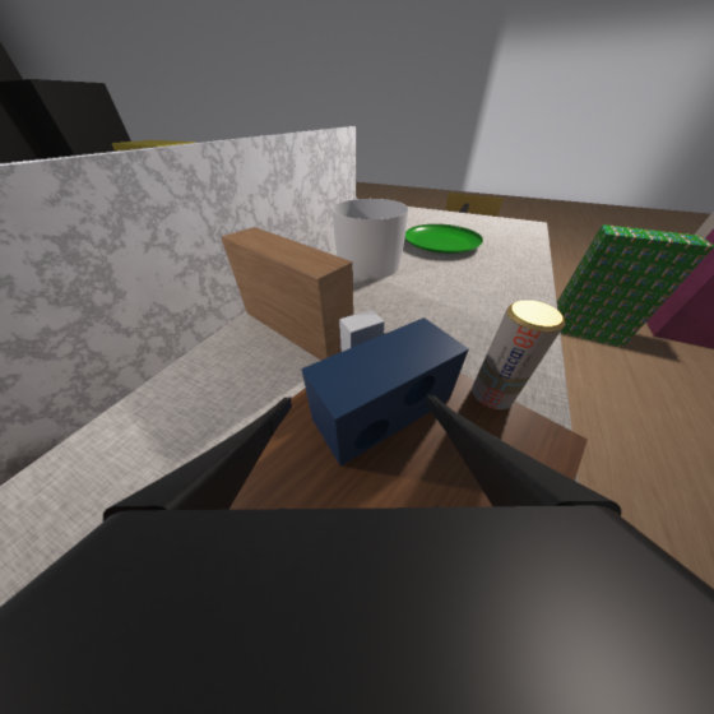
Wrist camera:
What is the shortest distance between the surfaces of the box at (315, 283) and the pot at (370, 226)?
17.6 cm

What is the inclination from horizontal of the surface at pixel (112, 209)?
90 degrees

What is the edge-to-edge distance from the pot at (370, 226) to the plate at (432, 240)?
6.9 cm

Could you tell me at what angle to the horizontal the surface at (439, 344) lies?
0 degrees

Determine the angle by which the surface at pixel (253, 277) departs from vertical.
0 degrees

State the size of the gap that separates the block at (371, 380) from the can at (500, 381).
3.2 cm

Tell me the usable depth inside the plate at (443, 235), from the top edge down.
1.8 cm

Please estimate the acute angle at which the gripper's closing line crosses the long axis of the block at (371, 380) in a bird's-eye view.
32 degrees

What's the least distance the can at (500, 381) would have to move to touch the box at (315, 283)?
19.0 cm

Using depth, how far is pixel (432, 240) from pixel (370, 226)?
32.6 cm

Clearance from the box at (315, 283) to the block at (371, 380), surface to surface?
7.7 cm

